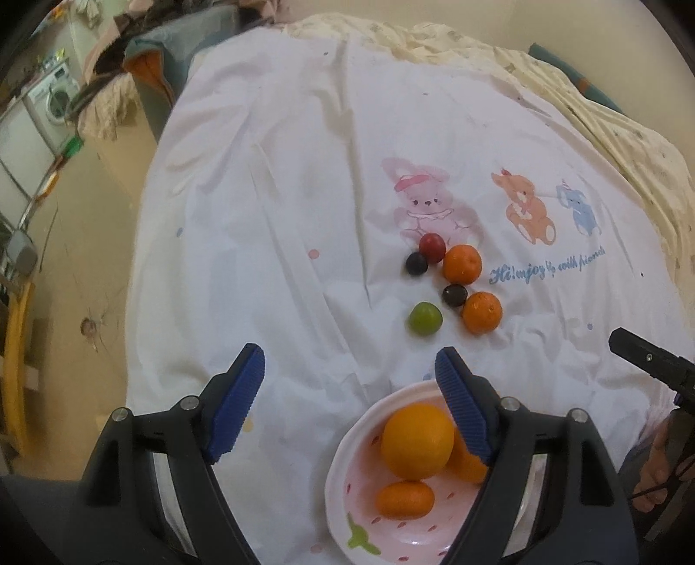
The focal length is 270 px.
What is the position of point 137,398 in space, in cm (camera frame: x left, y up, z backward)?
(19.6, -11.0, -17.1)

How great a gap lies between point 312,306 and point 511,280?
0.229 m

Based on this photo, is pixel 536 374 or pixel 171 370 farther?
pixel 536 374

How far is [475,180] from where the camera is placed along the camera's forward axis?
0.338 m

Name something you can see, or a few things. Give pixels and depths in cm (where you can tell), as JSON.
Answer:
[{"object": "small tangerine", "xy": [405, 500], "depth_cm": 14.2}, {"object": "cream quilt", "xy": [584, 104]}, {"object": "red fruit", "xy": [431, 247], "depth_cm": 27.3}, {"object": "floor", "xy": [87, 270]}, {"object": "green fruit", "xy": [425, 318], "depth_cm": 23.4}, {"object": "pink-and-white plate", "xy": [348, 487], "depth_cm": 16.4}]

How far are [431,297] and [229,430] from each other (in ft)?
0.759

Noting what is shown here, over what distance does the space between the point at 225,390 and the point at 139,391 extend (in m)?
0.190

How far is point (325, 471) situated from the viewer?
0.171m

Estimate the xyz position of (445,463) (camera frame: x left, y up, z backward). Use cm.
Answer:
(-7.3, -14.1, -15.9)

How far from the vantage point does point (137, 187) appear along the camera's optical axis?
0.630 m

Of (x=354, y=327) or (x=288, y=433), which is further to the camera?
(x=354, y=327)

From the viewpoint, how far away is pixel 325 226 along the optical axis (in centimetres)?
27.1

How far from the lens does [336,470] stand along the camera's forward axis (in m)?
0.163

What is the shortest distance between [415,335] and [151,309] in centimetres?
25.3

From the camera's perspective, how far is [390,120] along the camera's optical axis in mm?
376

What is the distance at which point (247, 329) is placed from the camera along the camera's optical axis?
0.209 metres

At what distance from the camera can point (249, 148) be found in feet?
0.996

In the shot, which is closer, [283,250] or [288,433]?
[288,433]
